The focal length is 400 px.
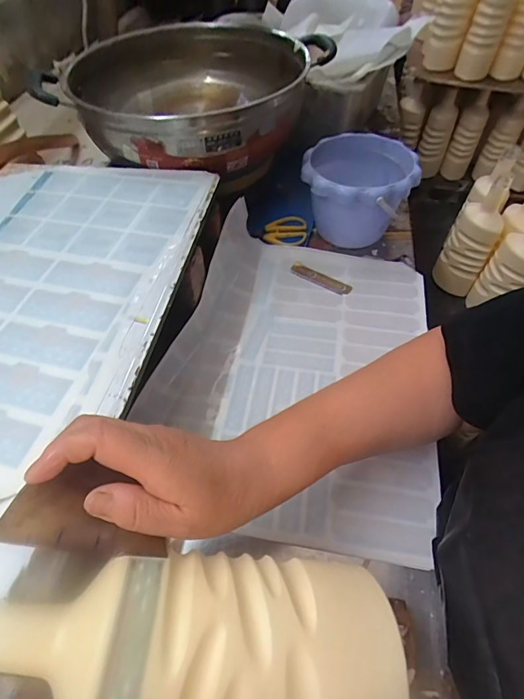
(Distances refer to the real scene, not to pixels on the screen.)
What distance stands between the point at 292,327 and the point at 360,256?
17.0 centimetres

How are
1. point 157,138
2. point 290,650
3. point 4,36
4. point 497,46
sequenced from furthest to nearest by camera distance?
1. point 497,46
2. point 4,36
3. point 157,138
4. point 290,650

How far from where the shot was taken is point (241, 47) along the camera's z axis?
24.62 inches

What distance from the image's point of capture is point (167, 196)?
1.523 feet

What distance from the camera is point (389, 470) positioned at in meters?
0.405

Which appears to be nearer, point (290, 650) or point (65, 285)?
point (290, 650)

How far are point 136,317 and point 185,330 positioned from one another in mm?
113

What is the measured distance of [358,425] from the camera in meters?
0.311

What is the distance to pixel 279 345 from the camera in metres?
0.503

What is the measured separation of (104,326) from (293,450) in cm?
20.4

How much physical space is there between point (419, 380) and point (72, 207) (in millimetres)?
423

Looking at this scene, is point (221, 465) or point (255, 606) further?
point (221, 465)

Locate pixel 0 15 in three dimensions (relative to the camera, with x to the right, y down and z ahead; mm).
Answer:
(-546, -698, 843)

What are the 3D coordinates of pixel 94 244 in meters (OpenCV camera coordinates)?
(-0.178, -0.111, 0.426)

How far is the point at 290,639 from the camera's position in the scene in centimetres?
21.4

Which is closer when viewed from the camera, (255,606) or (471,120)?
(255,606)

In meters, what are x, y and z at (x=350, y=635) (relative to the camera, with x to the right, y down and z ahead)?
(0.049, 0.158, 0.222)

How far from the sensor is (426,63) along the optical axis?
43.17 inches

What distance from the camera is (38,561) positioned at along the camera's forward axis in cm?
22.6

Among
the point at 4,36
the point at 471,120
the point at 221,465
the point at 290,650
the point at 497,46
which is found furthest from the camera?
the point at 471,120

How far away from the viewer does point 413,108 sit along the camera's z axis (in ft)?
3.912

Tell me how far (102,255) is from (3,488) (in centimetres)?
23.6

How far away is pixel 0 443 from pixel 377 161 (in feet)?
1.919
